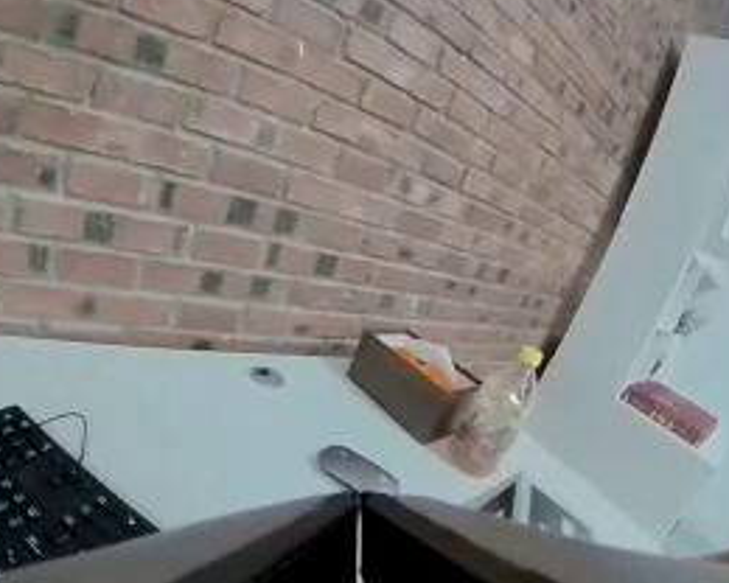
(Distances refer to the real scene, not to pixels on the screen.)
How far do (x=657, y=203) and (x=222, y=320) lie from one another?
1268mm

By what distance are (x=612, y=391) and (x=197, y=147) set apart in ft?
4.311

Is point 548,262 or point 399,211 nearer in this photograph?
point 399,211

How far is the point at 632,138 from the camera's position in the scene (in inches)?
47.23

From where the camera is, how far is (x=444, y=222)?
2.855 ft

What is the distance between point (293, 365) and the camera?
0.727 metres

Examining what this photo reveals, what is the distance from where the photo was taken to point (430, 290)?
0.939m

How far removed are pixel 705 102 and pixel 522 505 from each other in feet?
4.715

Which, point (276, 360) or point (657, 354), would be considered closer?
point (276, 360)

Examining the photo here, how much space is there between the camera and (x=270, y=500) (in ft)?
1.394

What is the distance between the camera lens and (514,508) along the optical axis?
0.647ft

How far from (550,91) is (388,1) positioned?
49.7 centimetres

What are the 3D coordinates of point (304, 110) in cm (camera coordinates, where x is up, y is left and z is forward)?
(27.1, 9.0, 59.8)

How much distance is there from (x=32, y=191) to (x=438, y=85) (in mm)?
658

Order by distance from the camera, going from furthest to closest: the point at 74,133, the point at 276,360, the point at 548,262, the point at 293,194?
the point at 548,262, the point at 276,360, the point at 293,194, the point at 74,133

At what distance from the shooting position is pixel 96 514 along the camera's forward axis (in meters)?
0.299

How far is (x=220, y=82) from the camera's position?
0.514m

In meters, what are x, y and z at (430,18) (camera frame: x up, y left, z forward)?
(0.464, -0.112, 0.638)

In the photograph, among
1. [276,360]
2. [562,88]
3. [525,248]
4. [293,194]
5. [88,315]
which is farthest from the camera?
[525,248]

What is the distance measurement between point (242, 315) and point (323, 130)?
331mm

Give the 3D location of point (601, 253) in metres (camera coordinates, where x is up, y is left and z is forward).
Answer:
(0.134, -0.843, 1.391)

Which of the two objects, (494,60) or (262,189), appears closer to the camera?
(262,189)

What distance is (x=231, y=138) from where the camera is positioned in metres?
0.558
